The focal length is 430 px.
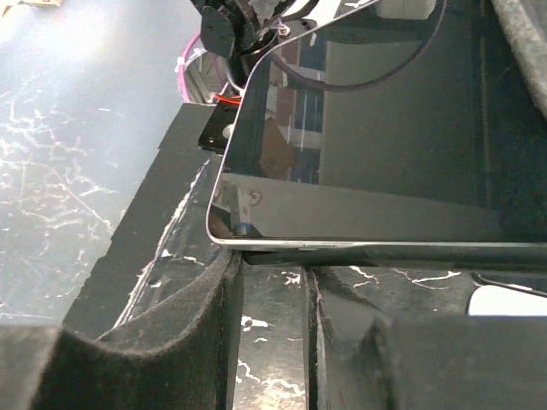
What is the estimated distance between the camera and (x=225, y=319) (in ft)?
0.34

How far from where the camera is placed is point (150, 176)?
436mm

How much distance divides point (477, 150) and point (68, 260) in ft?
1.32

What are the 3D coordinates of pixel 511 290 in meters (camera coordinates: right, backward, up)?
(0.171, -0.302, -0.061)

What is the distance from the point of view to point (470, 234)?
74mm

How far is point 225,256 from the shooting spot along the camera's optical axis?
0.429 feet

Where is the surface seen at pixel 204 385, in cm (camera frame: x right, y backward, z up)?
(-1.3, -8.2, -3.4)

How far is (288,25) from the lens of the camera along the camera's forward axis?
1.619ft

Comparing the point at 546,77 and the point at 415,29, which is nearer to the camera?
the point at 546,77

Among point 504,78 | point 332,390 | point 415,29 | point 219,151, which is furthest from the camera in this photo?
point 219,151

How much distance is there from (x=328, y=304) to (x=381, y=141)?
0.04 m

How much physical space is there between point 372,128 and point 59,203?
420 mm

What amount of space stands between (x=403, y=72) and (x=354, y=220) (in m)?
0.04

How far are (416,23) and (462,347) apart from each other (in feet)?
0.29

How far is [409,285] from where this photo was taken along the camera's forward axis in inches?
12.78

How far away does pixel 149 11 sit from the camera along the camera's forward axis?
1.931 ft

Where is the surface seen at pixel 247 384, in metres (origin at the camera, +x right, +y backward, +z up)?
(-0.018, -0.316, -0.130)

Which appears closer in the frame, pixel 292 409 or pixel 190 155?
pixel 292 409

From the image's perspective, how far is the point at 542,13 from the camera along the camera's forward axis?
6.8 cm

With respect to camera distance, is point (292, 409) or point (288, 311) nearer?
point (292, 409)

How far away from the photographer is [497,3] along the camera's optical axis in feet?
0.24

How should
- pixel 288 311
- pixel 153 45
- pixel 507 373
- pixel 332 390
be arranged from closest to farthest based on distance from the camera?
pixel 507 373 → pixel 332 390 → pixel 288 311 → pixel 153 45
